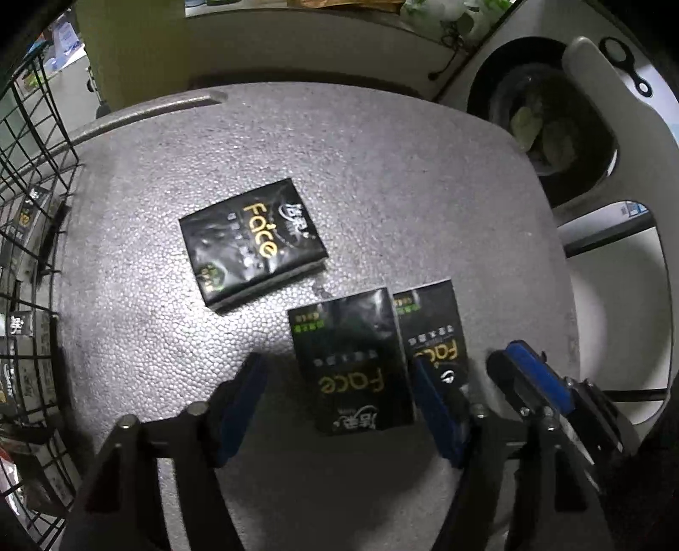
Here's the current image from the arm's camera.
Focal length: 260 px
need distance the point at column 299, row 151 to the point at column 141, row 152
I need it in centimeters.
11.3cm
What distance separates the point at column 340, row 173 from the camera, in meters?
0.154m
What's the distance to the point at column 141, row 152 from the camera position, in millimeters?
122mm
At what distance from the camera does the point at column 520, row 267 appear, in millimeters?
185mm
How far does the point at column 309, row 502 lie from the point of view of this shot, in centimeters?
11.3cm
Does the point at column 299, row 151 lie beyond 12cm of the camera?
Yep
